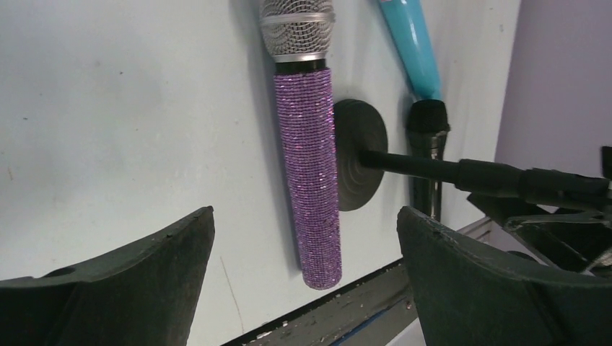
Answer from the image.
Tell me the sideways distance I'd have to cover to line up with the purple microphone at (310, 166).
right 0.004 metres
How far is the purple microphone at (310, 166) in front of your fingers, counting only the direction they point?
0.072 metres
